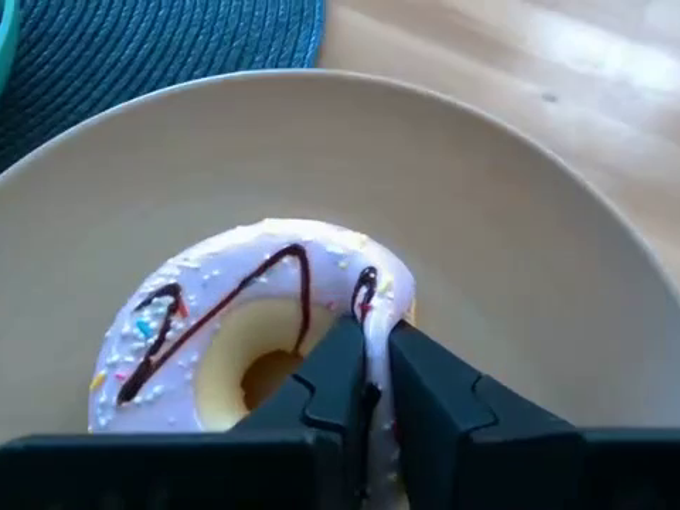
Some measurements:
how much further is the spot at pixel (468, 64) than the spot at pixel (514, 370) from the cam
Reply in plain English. The spot at pixel (468, 64) sits 6.2 centimeters further back.
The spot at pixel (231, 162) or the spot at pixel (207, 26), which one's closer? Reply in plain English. The spot at pixel (231, 162).
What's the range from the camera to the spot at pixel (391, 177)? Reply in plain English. I'd say 13.9 centimeters.
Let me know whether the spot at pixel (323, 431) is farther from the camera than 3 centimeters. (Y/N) Y
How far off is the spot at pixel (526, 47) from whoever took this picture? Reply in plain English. Somewhere near 19.2 centimeters.
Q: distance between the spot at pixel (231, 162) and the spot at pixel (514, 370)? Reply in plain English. ~10.2 centimeters
